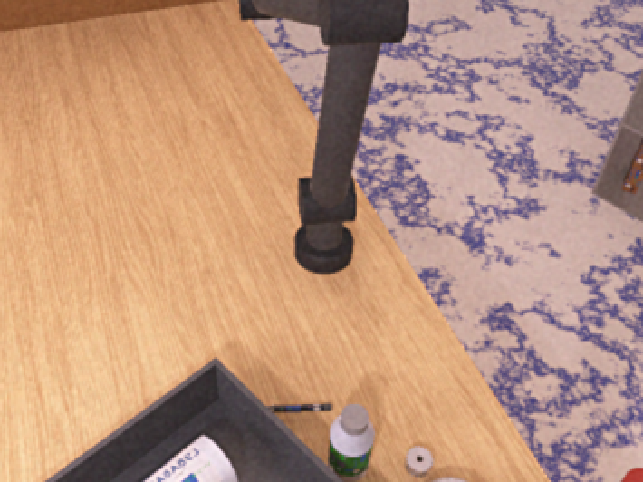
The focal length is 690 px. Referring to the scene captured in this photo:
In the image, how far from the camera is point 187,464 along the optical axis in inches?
28.43

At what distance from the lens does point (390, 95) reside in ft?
7.86

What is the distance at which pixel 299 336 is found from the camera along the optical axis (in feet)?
3.03

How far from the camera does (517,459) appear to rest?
32.05 inches

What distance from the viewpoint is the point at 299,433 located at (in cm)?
82.5

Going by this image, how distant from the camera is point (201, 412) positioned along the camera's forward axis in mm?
836

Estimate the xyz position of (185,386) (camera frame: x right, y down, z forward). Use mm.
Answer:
(-152, 163, 779)

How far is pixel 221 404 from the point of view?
2.770 feet

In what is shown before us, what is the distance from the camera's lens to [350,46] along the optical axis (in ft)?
2.12

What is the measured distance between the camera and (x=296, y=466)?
768 millimetres
